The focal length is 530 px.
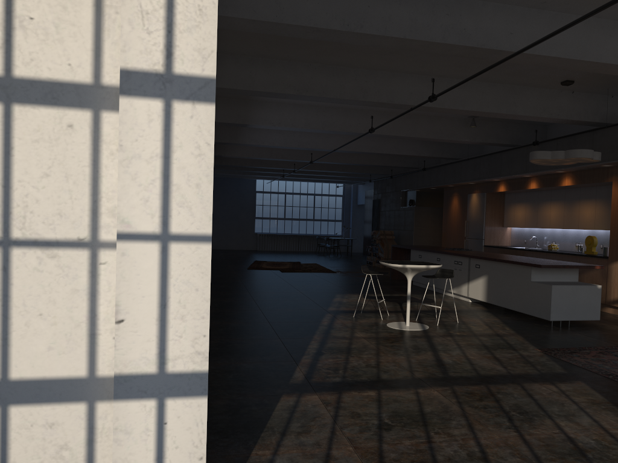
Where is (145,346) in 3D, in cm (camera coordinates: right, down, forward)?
(-83, 46, 237)

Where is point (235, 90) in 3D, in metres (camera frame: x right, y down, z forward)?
(-1.47, -2.33, 8.12)

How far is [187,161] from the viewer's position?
7.79 feet

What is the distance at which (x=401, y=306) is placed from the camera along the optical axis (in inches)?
388

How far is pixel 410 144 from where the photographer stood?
14.9 meters

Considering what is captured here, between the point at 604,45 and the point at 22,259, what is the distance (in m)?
6.40

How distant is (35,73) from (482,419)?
12.3 feet

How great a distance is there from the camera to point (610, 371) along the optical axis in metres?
5.74

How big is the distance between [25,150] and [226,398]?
2.77 metres

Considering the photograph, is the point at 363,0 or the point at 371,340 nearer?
the point at 363,0

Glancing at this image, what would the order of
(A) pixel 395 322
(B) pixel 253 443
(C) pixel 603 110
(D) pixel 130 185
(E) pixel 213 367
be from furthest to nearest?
1. (C) pixel 603 110
2. (A) pixel 395 322
3. (E) pixel 213 367
4. (B) pixel 253 443
5. (D) pixel 130 185

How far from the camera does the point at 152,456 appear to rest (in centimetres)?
240

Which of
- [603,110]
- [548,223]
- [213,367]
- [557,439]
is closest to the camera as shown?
[557,439]

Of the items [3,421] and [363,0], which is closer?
[3,421]

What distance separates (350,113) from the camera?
1148 centimetres

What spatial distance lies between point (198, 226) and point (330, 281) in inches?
449

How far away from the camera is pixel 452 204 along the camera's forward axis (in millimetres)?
16085

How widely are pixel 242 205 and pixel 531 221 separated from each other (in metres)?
16.7

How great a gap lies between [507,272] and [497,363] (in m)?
3.73

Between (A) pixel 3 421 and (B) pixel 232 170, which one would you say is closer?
(A) pixel 3 421

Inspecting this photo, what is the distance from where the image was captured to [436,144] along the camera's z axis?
49.5ft

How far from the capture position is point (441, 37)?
5.72 m

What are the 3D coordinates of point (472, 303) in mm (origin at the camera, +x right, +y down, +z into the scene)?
(2790, 1195, 10565)
